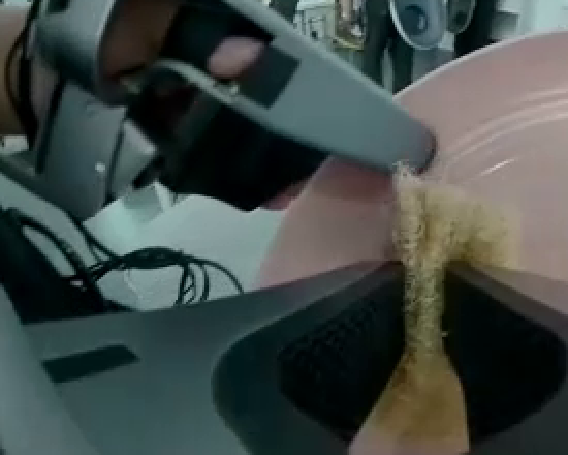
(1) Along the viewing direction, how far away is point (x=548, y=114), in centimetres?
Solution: Roughly 9.0 centimetres from the viewpoint.
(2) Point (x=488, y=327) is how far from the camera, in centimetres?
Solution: Looks like 6.4 centimetres.
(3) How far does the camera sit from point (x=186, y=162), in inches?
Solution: 6.6 inches, roughly.
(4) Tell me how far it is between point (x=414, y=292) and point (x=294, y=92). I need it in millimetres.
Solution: Close to 81 millimetres.
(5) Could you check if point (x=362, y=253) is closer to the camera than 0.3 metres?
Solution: yes
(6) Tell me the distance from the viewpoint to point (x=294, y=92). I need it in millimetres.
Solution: 112 millimetres, roughly.
